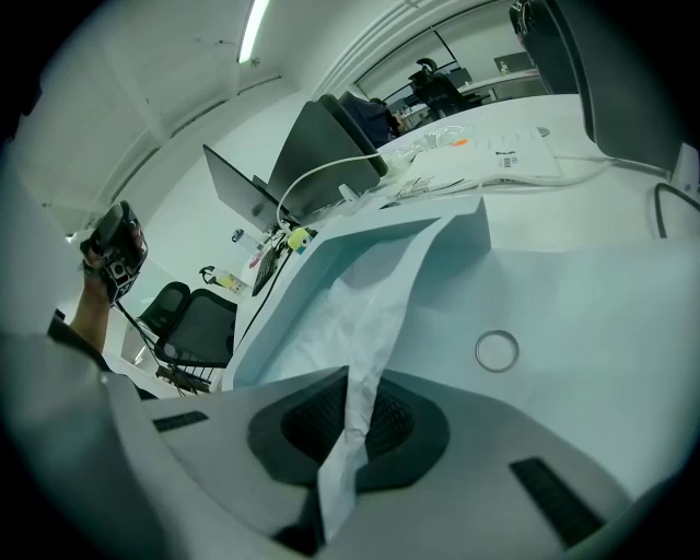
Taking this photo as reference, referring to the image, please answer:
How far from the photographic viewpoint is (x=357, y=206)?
408mm

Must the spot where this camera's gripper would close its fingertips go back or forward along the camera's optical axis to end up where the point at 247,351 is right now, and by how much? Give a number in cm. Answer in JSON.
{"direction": "forward", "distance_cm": 8.2}

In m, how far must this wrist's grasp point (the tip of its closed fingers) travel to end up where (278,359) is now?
0.172

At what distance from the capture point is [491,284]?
0.107 m

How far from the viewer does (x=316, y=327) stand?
0.206 m

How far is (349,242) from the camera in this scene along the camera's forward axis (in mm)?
210

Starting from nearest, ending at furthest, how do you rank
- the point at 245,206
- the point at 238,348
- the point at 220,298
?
the point at 238,348 → the point at 245,206 → the point at 220,298

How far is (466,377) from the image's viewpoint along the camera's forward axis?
0.282ft

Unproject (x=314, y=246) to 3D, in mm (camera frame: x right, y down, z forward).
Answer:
(-55, -50, 227)

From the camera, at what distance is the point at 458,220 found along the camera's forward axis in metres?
0.097

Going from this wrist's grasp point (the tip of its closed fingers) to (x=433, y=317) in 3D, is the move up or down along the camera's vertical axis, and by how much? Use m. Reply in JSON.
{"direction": "up", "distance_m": 0.024}

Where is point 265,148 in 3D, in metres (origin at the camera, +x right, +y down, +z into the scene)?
(-1.559, -2.377, 2.243)

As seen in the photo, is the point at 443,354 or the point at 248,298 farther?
the point at 248,298

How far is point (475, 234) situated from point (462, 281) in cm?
4.0

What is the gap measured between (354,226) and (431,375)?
0.159 metres

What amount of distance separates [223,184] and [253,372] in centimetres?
73.9

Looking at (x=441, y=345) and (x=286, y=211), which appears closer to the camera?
(x=441, y=345)

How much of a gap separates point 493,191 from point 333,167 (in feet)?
1.217

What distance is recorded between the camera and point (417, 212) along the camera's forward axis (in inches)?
4.78

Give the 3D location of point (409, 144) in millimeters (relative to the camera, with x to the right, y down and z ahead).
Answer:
(215, -527, 507)

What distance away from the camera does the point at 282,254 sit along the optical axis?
654mm

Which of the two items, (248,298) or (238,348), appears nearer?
(238,348)

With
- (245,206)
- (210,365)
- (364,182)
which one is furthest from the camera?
(245,206)

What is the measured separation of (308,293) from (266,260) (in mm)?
631

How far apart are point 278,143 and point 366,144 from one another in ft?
10.917

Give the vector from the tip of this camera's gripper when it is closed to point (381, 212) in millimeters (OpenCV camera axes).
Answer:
(35, -124, 53)

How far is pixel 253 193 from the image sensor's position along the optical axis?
1.557 ft
